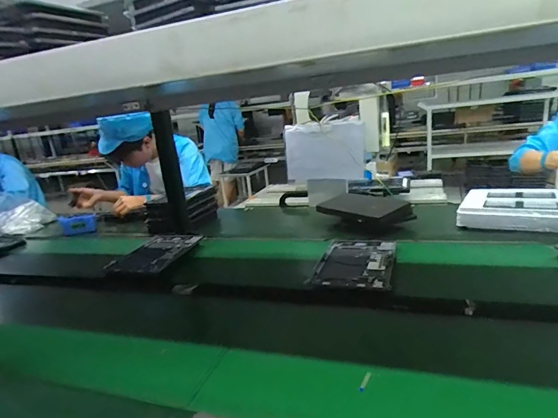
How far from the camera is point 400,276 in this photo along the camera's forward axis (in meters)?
0.77

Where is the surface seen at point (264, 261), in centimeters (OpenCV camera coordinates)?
(-3.9, 14.2, 100.2)

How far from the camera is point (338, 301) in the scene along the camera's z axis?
2.374ft

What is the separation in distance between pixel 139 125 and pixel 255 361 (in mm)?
1204

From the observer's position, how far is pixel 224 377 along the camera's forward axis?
0.56 metres

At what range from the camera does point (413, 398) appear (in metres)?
0.51

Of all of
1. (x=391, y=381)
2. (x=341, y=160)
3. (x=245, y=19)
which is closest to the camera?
(x=245, y=19)

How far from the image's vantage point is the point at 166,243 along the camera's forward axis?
1.11 m

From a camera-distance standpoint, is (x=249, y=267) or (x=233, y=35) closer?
(x=233, y=35)

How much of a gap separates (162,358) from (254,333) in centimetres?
21.9

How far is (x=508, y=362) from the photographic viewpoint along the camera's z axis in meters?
0.63

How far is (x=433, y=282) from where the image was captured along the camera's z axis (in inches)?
29.47

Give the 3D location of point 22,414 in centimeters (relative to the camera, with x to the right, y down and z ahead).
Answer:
(-37.5, 30.1, 53.9)

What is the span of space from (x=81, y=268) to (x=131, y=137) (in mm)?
702

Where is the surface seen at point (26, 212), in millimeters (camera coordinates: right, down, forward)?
(-1025, 12, 1494)

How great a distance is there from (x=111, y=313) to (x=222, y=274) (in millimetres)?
294

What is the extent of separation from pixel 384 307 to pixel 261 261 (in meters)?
0.41

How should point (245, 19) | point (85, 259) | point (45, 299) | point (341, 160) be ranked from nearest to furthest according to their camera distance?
point (245, 19) → point (45, 299) → point (85, 259) → point (341, 160)

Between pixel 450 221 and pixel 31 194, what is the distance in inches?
77.21

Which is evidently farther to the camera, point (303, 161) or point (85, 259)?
point (303, 161)

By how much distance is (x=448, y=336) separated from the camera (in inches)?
25.43

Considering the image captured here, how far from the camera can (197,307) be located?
960mm
